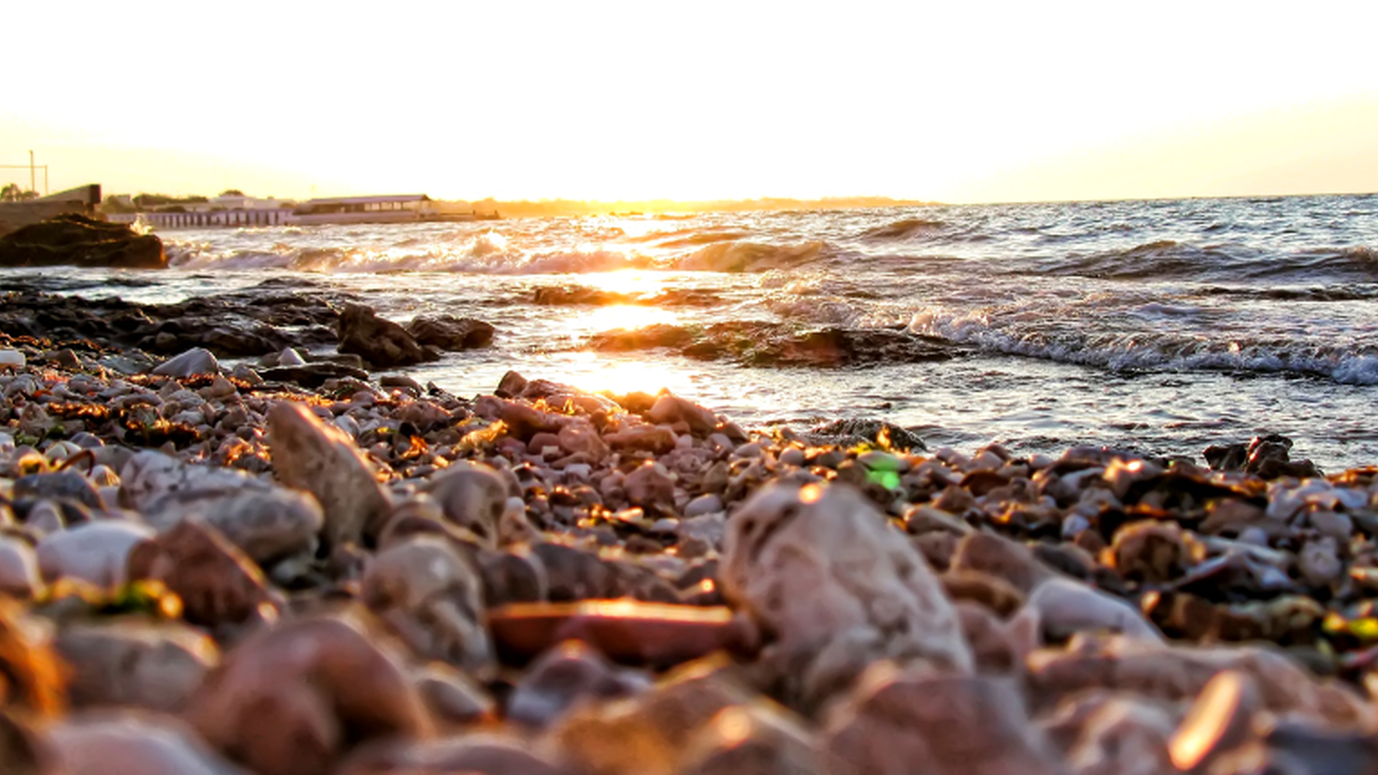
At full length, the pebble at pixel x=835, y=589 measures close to 8.4 cm.
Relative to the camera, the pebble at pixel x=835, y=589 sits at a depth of 45.2 cm.
